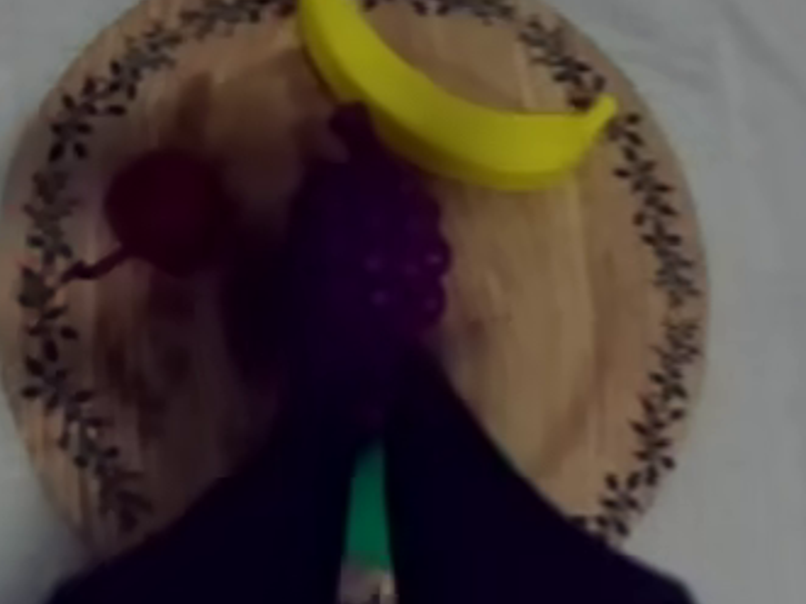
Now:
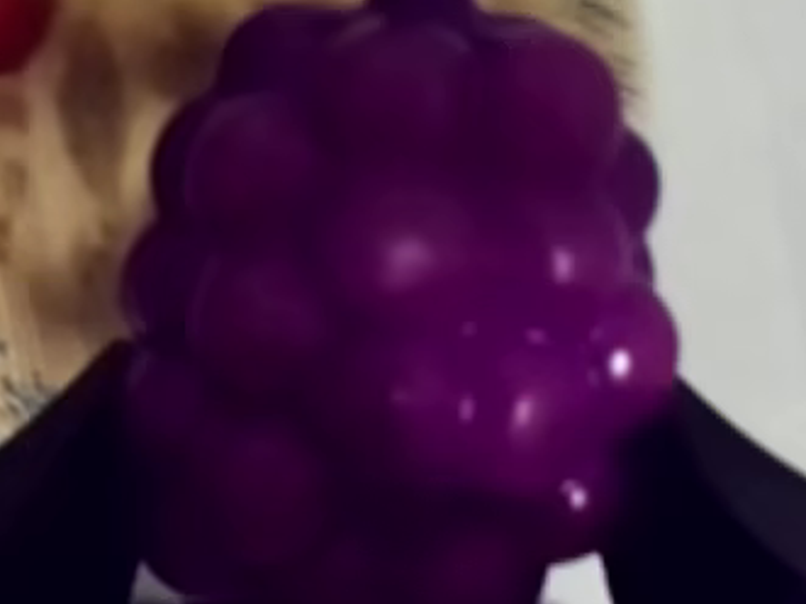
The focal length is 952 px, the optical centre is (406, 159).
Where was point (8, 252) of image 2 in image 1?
[164, 428]
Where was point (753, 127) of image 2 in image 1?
[780, 378]
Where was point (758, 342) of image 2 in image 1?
[762, 552]
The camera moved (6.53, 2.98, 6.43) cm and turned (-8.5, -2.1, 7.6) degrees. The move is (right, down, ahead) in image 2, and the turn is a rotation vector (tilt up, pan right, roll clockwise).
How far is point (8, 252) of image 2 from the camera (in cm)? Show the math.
Same point in image 1: (164, 428)
Lens distortion: too large to triangulate
Estimated depth ≈ 30.3 cm
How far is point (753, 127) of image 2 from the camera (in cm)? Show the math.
Same point in image 1: (780, 378)
Lens distortion: too large to triangulate
Estimated depth ≈ 36.6 cm
